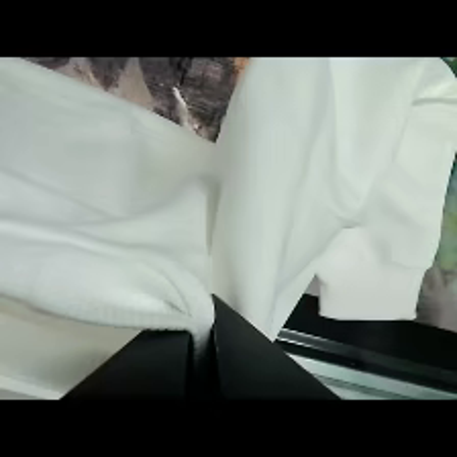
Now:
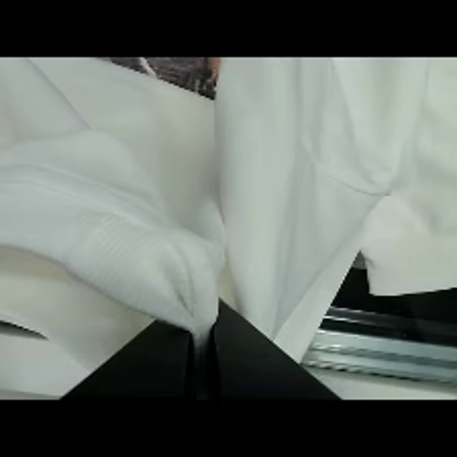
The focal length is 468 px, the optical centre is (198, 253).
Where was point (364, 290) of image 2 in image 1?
[314, 315]
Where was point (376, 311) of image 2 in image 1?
[325, 336]
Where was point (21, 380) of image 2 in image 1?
out of view
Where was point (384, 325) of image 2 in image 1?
[331, 351]
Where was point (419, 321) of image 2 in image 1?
[362, 351]
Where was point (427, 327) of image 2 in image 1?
[369, 357]
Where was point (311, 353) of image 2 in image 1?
hidden
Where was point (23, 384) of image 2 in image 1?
out of view
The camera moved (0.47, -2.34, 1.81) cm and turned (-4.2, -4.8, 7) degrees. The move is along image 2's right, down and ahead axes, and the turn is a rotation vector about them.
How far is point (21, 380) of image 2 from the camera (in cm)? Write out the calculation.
In image 1: out of view, so can't triangulate
Depth ~ 49.5 cm
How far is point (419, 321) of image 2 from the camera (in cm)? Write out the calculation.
In image 1: (362, 351)
Lens distortion: small
Without the rotation = (362, 351) rotated by (4.2, 4.8, -7) degrees = (414, 295)
Parallax in y = 295 - 321 = -26 px
Pixels from centre = 295 - 253 = 42 px
Depth = (focal length * move down - pixels from centre * move ahead) / parallax = (468 * (-2.34) - 42 * 1.81) / (-26) = (-1095.12 - 76.02) / (-26) = -1171.14 / (-26) = 45.0 cm
